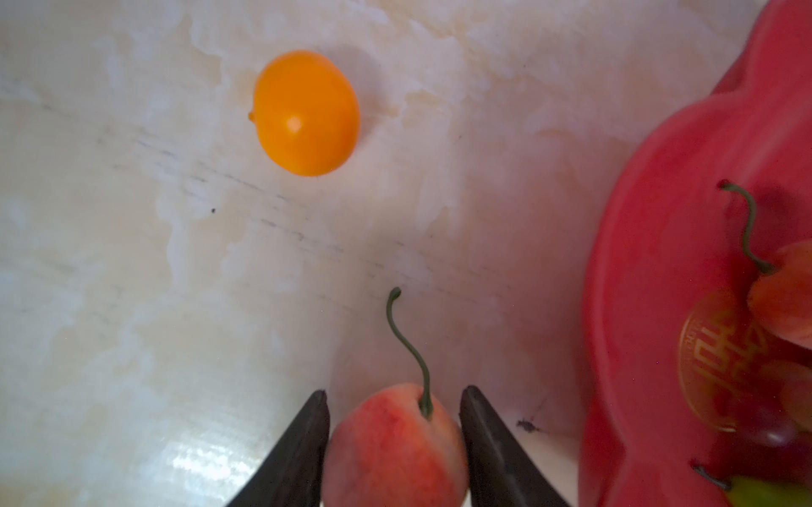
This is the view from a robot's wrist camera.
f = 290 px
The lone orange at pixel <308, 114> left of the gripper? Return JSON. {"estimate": true}
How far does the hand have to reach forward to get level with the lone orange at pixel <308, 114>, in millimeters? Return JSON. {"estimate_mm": 23}
